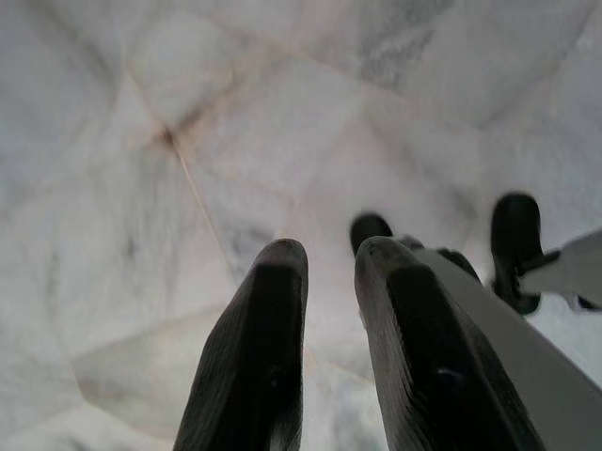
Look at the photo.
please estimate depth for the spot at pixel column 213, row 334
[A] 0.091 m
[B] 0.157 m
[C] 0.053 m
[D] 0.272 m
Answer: [A]
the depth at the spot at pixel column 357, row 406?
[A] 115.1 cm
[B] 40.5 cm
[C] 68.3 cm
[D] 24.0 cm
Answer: [C]
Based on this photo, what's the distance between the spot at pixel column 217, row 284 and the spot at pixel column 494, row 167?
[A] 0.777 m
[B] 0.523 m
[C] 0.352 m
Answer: [B]
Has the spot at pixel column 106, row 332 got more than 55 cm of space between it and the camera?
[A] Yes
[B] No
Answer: [A]
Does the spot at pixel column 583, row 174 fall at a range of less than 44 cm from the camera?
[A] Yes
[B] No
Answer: [B]
